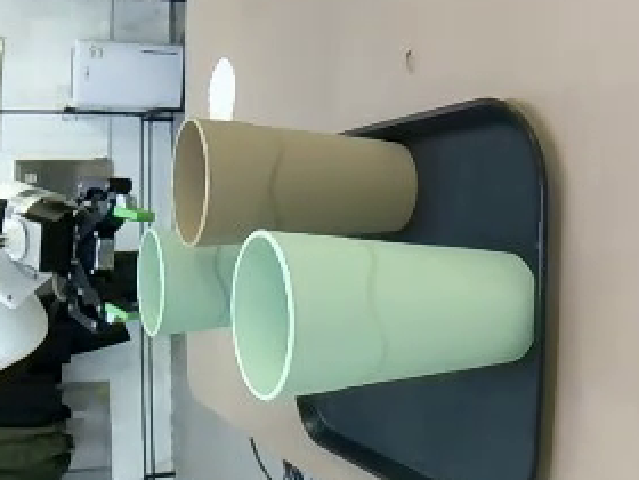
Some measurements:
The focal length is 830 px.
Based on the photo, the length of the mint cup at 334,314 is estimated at 16.9cm.
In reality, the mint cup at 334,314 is 7.0cm wide.
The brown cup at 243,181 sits 50.8cm from the camera.
